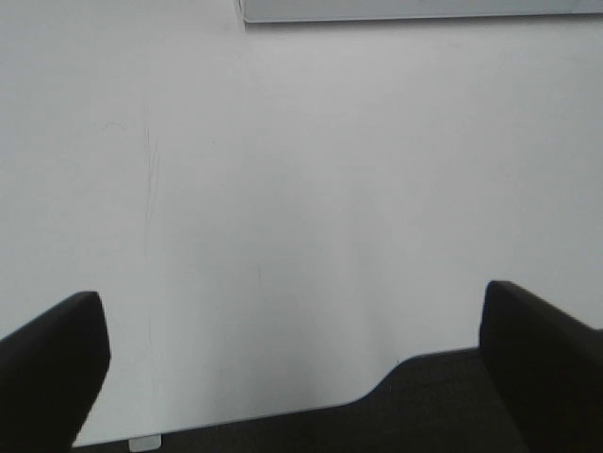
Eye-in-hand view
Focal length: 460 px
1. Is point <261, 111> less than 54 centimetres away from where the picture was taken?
Yes
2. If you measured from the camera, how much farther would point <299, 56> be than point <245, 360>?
It's 12.2 centimetres farther away.
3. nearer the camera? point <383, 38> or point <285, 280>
Point <285, 280> is nearer.
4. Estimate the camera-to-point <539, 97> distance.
It's roughly 45.5 centimetres from the lens.
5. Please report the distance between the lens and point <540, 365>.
Estimated at 9.7 centimetres.
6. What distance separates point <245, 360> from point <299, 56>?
I'd say 28.5 centimetres.
